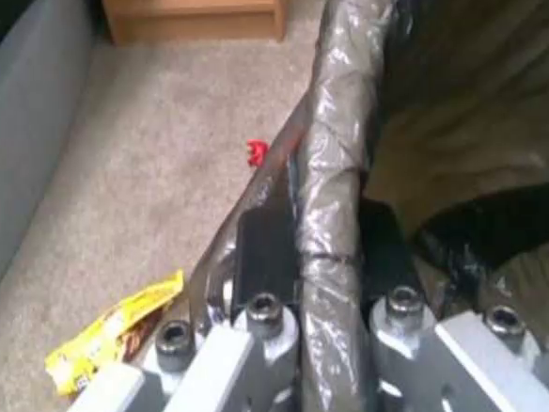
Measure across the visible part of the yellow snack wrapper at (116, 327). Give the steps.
True size ≈ 6.0 cm
Opposite edges: (105, 312), (134, 350)
Size in pixels = √((134 - 105)² + (350 - 312)²) = 48 px
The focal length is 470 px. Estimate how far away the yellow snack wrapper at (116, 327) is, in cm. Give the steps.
Depth = focal length × true size / size in pixels = 470 × 6.0 / 48 = 58.8 cm
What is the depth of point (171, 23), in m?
1.021
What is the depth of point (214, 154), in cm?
80.9
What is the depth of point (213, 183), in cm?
76.7
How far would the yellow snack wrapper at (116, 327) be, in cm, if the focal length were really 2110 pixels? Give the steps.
Depth = focal length × true size / size in pixels = 2110 × 6.0 / 48 = 263.8 cm
